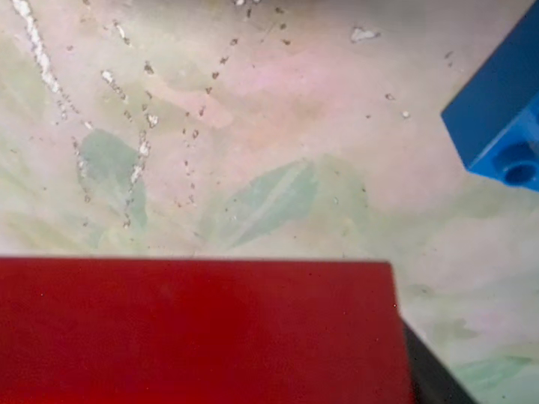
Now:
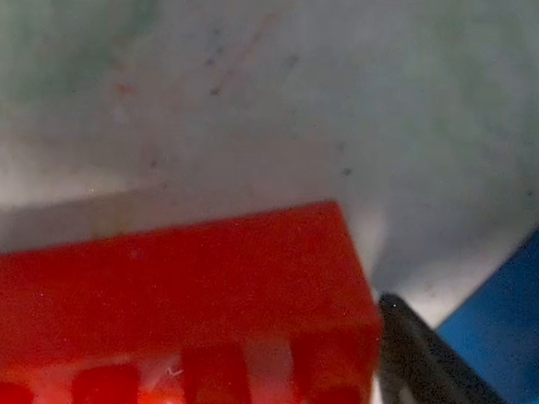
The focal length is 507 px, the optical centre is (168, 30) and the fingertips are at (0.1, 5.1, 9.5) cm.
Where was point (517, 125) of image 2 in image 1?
out of view
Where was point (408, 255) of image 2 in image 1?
[430, 20]
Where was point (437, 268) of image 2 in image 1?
[454, 38]
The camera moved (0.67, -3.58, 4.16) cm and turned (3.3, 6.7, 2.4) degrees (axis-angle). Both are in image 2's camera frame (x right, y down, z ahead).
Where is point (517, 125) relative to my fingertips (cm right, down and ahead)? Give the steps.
In image 1: out of view, so can't triangulate
Depth ≈ 7.8 cm
Right of the camera = (x - centre x) · depth / focal length = (517 - 168) · 7.8 / 507 = 5.4 cm
Down from the camera = (y - centre y) · depth / focal length = (125 - 30) · 7.8 / 507 = 1.5 cm
From the fingertips = (right, down, depth) - fingertips = (5.4, 1.5, 7.8) - (0.1, 5.1, 9.5) = (5.3, -3.6, -1.7) cm
Would the fingertips close on that exact spot? no
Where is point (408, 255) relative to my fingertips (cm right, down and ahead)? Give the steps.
In image 1: (430, 20)
Lens distortion: small
With the camera's turn undone = (430, 20) rotated by (-3.3, -6.7, -2.4) degrees = (359, 40)
Shift in y = 40 - 255 = -215 px
Pixels from centre = 40 - 30 = 10 px
Depth = (focal length · move down - pixels from centre · move ahead) / shift = (507 · (-3.58) - 10 · 4.16) / (-215) = (-1815.06 - 41.6) / (-215) = -1856.66 / (-215) = 8.6 cm
Right of the camera ≈ 4.1 cm
Down from the camera ≈ 3.6 cm
From the fingertips = (right, down, depth) - fingertips = (4.1, 3.6, 8.6) - (0.1, 5.1, 9.5) = (4.0, -1.5, -0.9) cm
Would the fingertips close on that exact spot? maybe
